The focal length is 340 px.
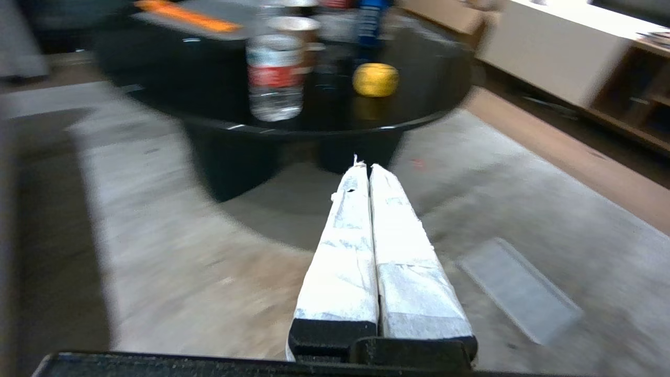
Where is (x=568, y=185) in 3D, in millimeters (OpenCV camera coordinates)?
(878, -40, 1257)

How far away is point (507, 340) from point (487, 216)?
1.338 feet

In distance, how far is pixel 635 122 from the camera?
4.474ft

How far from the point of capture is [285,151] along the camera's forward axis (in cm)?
121.3

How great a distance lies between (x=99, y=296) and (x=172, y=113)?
49.4 centimetres

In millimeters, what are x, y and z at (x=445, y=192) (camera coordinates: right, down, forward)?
(376, -9, 1145)

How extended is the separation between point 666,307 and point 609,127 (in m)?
1.02

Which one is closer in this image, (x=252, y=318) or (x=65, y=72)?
(x=252, y=318)

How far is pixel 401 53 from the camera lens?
86.1 cm

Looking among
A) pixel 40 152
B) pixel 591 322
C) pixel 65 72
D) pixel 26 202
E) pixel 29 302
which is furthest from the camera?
pixel 65 72

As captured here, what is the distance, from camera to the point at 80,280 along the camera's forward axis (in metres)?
0.79

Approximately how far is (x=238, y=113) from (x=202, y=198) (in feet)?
1.69

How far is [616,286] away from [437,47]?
2.712ft

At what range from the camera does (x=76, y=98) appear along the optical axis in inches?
52.65

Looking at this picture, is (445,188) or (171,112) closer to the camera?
(171,112)

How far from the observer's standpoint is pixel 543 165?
1332 mm

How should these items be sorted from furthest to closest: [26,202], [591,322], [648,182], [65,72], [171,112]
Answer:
[65,72], [648,182], [26,202], [591,322], [171,112]

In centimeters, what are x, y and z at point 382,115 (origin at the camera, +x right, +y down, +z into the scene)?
(8.9, -14.6, 62.1)

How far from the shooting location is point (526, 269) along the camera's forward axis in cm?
93.9

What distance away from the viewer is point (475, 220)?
1063 mm

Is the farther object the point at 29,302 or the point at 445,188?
the point at 445,188

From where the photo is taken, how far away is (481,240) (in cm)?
100.2

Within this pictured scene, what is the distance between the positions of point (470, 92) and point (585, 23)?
3.734 ft
